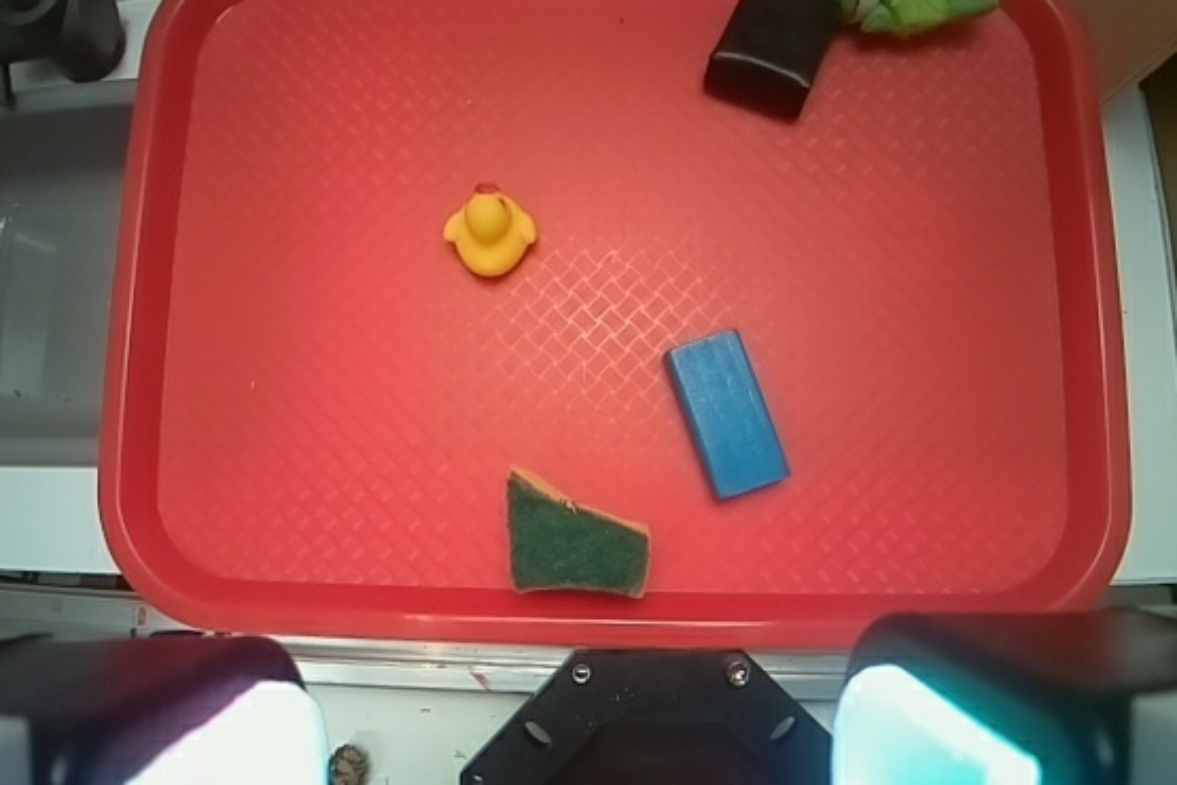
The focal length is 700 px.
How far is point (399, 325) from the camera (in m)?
0.297
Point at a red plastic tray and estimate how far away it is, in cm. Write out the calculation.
Position in the image: (611, 612)
Edge pixels: (115, 284), (1118, 284)
Apparent size = 1118 - 115 = 1003 px
Physical size ≈ 42.4 cm
Depth = focal length * physical size / apparent size = 700 * 42.4 / 1003 = 29.6 cm
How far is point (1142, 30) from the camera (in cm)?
25.5
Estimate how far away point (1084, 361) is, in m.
0.280
